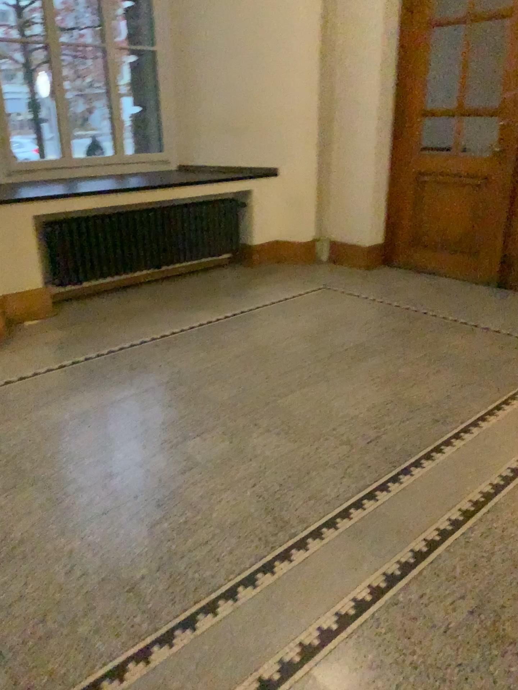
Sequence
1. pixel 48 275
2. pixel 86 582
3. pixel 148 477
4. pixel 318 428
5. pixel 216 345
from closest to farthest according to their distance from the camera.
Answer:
pixel 86 582
pixel 148 477
pixel 318 428
pixel 216 345
pixel 48 275

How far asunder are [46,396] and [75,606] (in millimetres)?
1578

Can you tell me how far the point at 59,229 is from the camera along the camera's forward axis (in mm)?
4398

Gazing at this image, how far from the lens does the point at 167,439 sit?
2723mm

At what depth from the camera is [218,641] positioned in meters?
1.66

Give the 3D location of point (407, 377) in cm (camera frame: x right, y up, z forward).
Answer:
(87, -23, 331)

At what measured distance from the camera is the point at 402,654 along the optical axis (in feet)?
5.31

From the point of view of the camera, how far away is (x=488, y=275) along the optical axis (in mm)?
4898

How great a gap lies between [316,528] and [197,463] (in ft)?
2.15

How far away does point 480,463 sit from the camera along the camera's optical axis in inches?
97.6

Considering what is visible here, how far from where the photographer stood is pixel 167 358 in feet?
11.9

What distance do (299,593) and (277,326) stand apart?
8.13ft

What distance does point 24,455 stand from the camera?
2.60 m

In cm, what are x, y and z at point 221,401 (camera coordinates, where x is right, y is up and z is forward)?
(-20, -35, 307)

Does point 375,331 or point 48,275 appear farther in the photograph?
point 48,275

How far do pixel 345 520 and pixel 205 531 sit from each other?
0.53m

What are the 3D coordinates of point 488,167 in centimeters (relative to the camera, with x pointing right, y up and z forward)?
(190, 141, 470)

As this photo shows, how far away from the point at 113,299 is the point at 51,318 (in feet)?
1.89

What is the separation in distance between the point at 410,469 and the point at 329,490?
39 cm

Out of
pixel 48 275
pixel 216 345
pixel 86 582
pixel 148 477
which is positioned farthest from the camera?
pixel 48 275

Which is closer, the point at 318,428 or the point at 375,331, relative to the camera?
the point at 318,428

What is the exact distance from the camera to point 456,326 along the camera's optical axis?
4.08 metres
